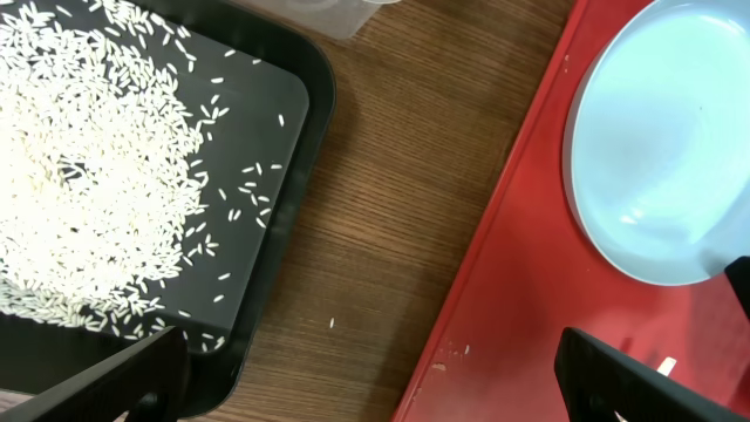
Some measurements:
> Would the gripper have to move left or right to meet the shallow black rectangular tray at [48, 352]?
left
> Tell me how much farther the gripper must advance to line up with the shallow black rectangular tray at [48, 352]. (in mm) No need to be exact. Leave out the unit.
66
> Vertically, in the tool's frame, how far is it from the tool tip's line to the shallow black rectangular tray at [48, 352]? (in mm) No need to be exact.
72 down
